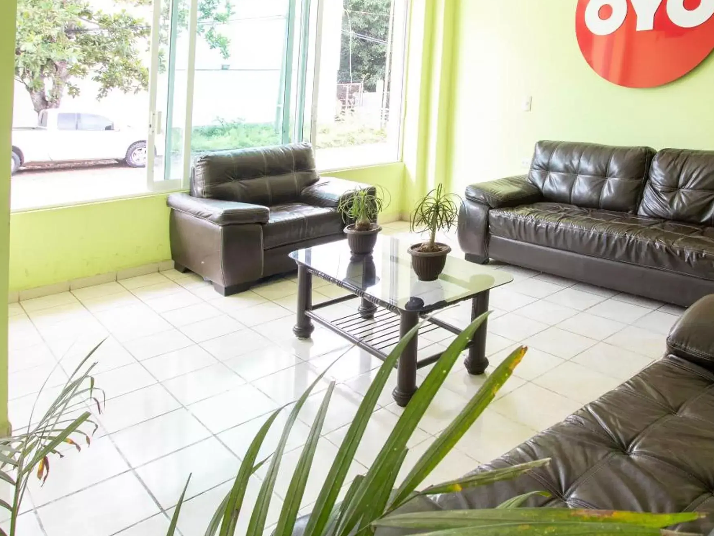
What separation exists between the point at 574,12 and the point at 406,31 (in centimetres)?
173

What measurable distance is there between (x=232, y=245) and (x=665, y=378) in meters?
2.80

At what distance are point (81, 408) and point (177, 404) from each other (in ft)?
1.38

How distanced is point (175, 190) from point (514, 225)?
2454 millimetres

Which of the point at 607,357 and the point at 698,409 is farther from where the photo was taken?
the point at 607,357

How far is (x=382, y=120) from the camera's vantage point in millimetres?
6287

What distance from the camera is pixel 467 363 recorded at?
315cm

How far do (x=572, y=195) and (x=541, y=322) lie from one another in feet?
4.82

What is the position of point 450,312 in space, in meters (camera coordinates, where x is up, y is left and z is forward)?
(-0.27, -0.57, 3.91)

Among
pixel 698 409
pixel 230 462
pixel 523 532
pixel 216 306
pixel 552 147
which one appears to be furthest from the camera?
pixel 552 147

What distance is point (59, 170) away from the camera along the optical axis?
455cm

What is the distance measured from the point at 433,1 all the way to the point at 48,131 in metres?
3.48

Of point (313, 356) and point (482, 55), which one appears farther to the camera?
point (482, 55)

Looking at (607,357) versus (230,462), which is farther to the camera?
(607,357)

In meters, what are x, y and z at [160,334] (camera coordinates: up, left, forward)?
(-0.34, 1.03, 3.67)

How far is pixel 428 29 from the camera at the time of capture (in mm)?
5984

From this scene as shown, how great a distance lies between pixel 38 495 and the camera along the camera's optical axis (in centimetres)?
236

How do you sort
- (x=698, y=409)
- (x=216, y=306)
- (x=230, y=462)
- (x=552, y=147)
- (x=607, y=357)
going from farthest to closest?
(x=552, y=147) → (x=216, y=306) → (x=607, y=357) → (x=230, y=462) → (x=698, y=409)

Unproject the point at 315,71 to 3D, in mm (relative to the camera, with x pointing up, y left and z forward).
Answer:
(1677, 345, 5559)

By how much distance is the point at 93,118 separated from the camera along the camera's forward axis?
453 centimetres

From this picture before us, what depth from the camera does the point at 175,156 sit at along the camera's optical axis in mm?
4906

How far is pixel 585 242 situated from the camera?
4.10 metres

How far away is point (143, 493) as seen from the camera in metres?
2.35
